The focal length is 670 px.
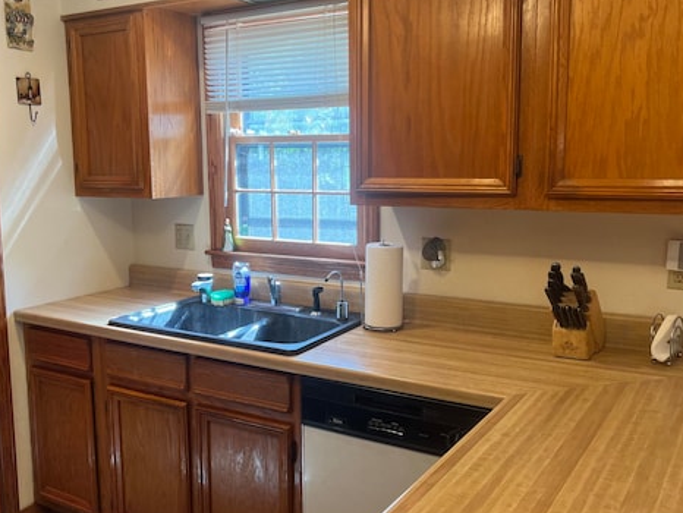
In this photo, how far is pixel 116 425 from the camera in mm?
2565

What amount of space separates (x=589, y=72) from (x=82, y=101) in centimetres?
207

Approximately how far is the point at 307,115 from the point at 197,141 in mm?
546

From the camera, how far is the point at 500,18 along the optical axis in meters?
1.93

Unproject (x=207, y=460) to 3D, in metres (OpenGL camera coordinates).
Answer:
(-0.46, -0.71, -2.34)

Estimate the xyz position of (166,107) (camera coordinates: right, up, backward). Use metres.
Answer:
(-0.72, 0.61, -2.76)

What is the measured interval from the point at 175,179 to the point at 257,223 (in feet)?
1.30

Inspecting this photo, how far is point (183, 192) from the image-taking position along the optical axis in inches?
115

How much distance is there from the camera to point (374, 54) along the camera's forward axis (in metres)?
2.14

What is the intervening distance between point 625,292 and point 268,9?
1.70 m

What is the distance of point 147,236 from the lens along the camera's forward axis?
10.5 feet

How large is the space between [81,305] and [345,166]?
1259 millimetres

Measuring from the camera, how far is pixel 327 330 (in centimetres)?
249

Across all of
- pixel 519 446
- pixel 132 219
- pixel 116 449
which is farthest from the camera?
pixel 132 219

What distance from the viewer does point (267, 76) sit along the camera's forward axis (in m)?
2.75

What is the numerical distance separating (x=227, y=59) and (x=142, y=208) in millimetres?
852

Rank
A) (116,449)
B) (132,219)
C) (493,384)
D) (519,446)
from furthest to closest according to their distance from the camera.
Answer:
(132,219) → (116,449) → (493,384) → (519,446)

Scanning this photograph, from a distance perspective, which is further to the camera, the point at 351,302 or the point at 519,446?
the point at 351,302

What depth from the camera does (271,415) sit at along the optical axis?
7.08 ft

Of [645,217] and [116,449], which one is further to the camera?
[116,449]

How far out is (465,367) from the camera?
194cm

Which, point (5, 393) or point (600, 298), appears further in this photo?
point (5, 393)

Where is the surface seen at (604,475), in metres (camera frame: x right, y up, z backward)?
(0.49, -0.41, -1.27)
